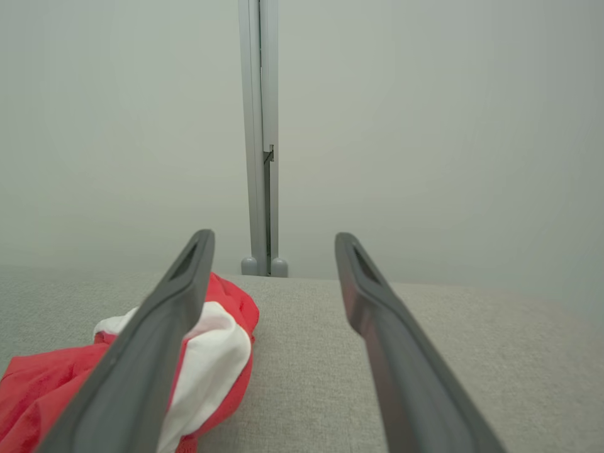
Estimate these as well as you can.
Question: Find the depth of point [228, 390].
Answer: around 16.0 cm

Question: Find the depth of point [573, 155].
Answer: around 57.1 cm

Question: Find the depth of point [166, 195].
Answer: around 65.0 cm

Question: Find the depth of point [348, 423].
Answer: around 22.4 cm

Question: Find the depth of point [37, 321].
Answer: around 30.1 cm

